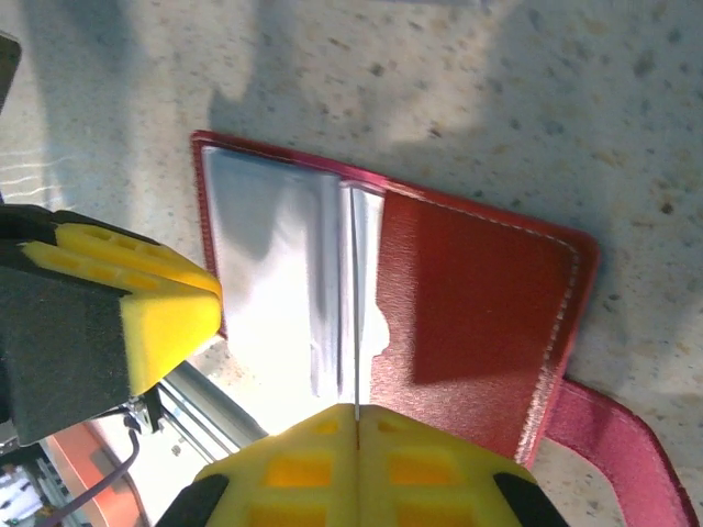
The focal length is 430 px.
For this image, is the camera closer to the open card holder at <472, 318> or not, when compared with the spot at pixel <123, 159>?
yes
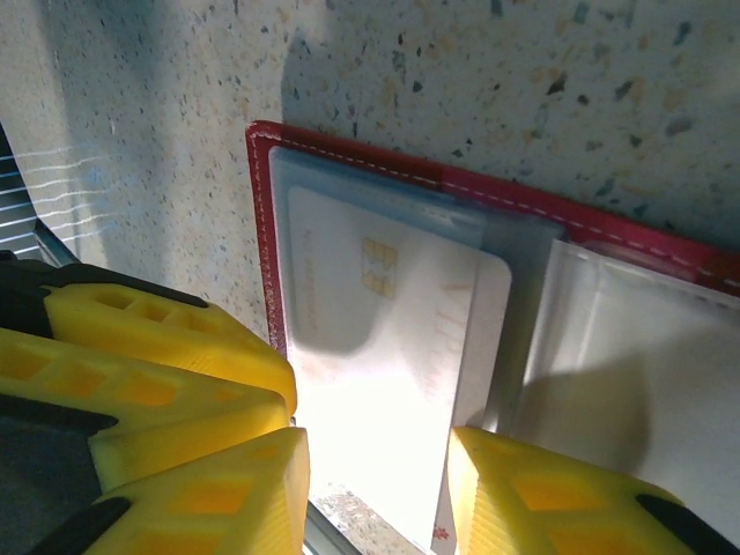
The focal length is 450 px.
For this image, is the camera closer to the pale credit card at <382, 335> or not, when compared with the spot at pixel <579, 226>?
no
